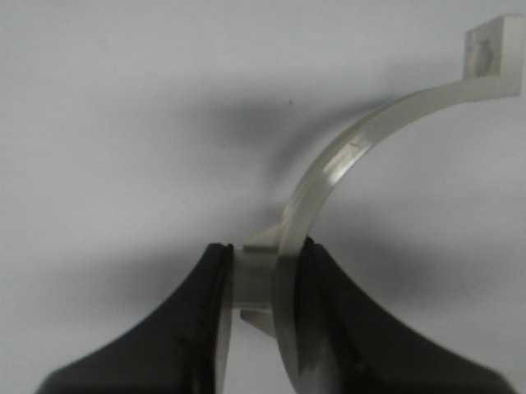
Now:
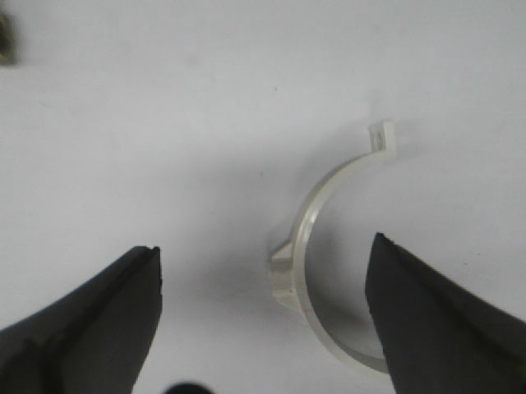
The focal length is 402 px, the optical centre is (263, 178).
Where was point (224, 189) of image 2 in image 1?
[246, 119]
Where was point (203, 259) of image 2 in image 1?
[214, 202]
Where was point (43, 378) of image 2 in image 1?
on the gripper
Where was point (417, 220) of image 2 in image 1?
[471, 175]
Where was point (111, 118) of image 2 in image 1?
[108, 16]
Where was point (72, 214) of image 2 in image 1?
[56, 135]
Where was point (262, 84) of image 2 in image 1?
out of view
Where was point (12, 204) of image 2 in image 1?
out of view
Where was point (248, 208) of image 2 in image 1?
[273, 145]
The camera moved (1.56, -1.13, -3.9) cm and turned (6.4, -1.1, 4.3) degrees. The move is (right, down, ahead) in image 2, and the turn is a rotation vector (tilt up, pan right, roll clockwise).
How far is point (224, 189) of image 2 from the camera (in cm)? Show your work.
In image 1: (246, 119)
Lens distortion: small
With the camera's turn undone = (246, 119) rotated by (-6.4, 1.1, -4.3) degrees = (251, 165)
Parallax in x = 251 - 224 = 27 px
Pixels from centre = 251 - 263 = -12 px
Depth = (focal length · move right - pixels from centre · move ahead) / parallax = (402 · 1.56 - (-12) · (-3.9)) / 27 = (627.12 - 46.8) / 27 = 580.32 / 27 = 21.5 cm
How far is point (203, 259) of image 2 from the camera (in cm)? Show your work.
In image 1: (214, 202)
Lens distortion: small
With the camera's turn undone = (214, 202) rotated by (-6.4, 1.1, -4.3) degrees = (225, 251)
Parallax in x = 225 - 203 = 22 px
Pixels from centre = 225 - 263 = -38 px
Depth = (focal length · move right - pixels from centre · move ahead) / parallax = (402 · 1.56 - (-38) · (-3.9)) / 22 = (627.12 - 148.2) / 22 = 478.92 / 22 = 21.8 cm
